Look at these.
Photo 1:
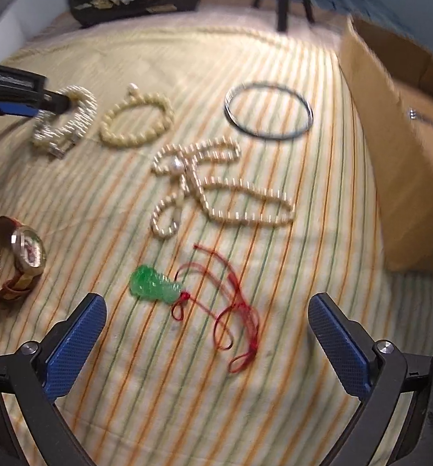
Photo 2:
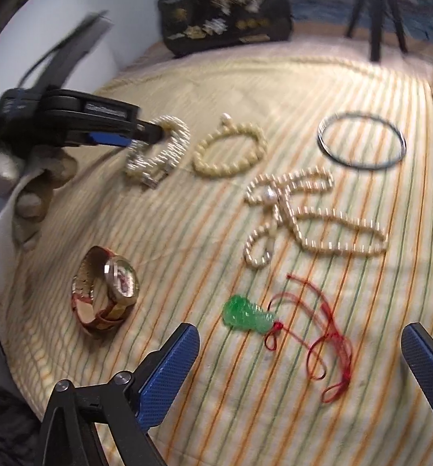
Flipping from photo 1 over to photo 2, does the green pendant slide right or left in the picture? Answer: right
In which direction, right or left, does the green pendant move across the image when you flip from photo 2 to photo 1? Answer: left
